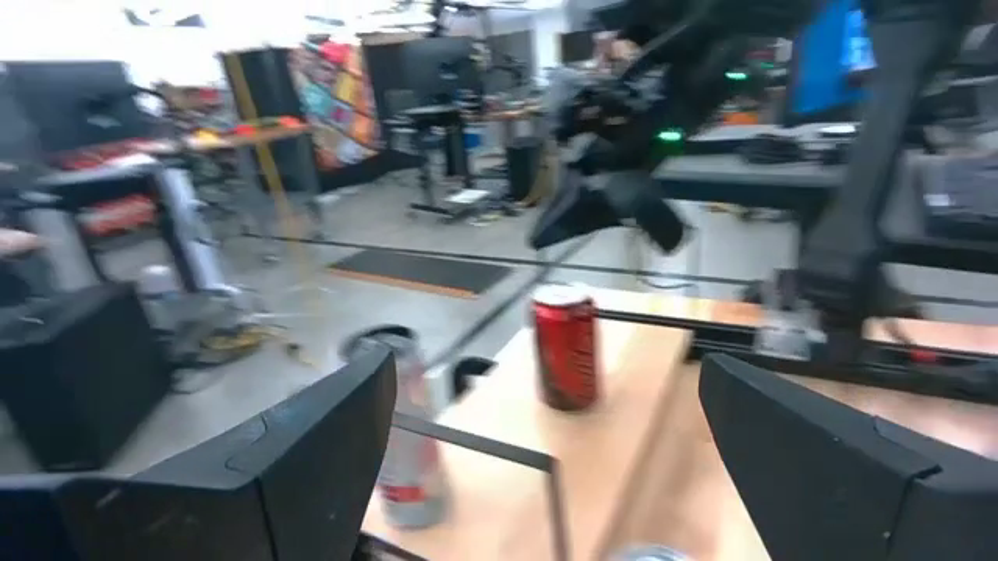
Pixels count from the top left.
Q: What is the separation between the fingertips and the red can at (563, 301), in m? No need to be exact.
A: 0.36
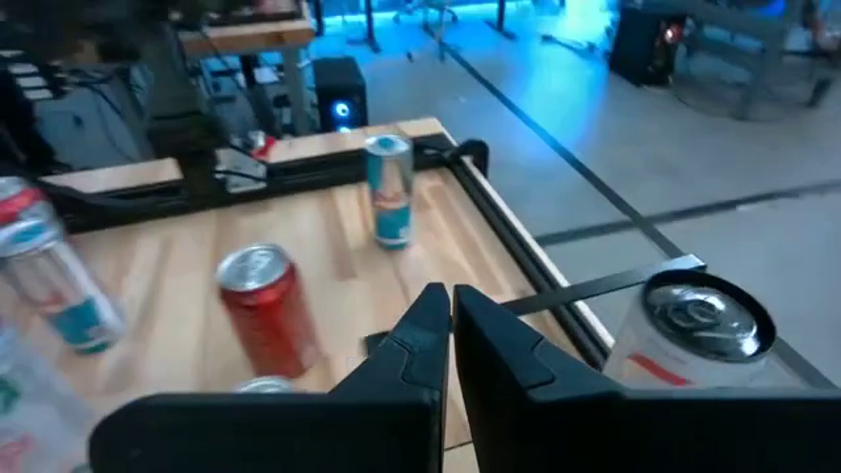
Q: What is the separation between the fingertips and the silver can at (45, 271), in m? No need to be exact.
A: 0.42
